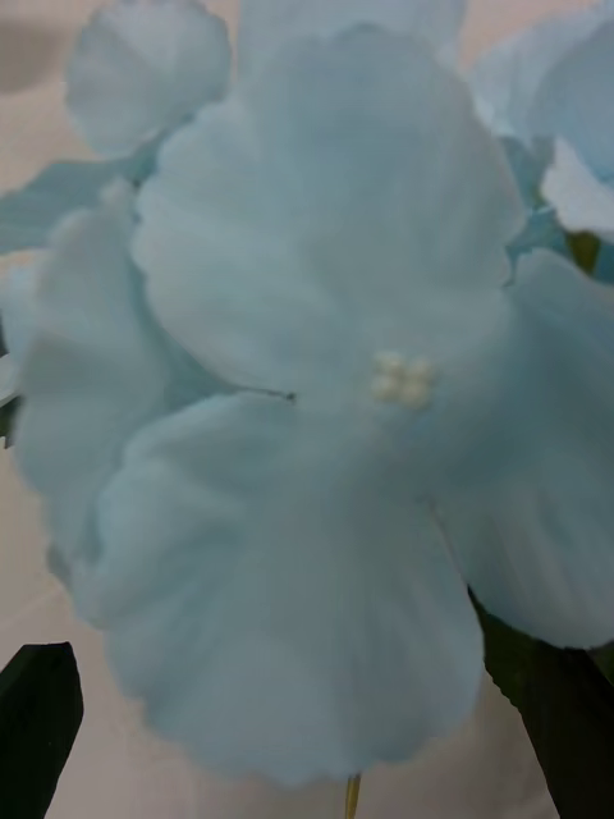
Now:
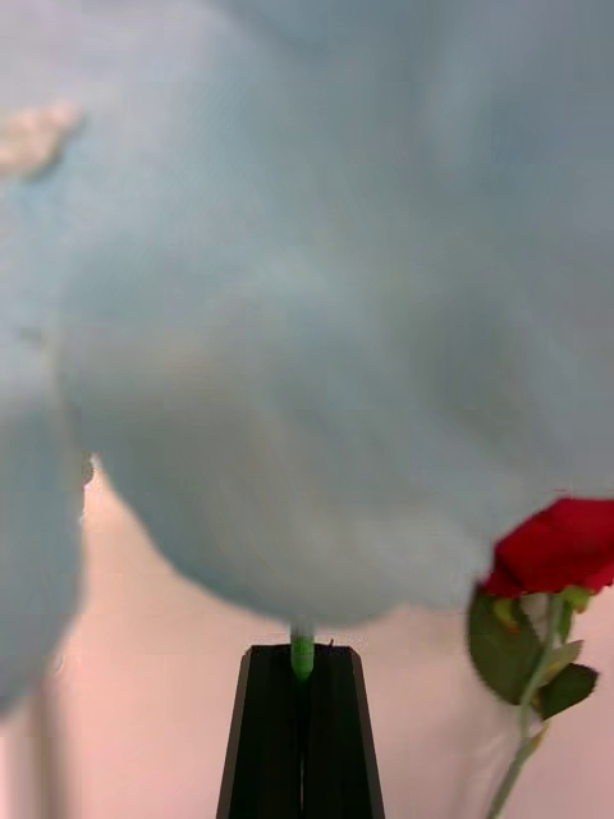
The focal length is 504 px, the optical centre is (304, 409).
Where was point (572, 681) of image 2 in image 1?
out of view
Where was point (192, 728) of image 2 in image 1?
out of view
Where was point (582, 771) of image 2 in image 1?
out of view
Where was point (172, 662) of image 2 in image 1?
out of view
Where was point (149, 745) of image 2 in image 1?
out of view
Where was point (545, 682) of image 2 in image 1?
out of view
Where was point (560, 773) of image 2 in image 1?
out of view
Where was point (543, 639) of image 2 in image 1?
out of view
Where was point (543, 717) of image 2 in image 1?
out of view
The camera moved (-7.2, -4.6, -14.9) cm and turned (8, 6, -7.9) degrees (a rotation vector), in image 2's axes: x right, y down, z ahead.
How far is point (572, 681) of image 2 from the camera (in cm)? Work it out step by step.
In image 1: out of view, so can't triangulate
Depth by eye ≈ 26.3 cm
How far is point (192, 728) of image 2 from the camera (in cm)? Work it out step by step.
In image 1: out of view, so can't triangulate
Depth by eye ≈ 25.9 cm
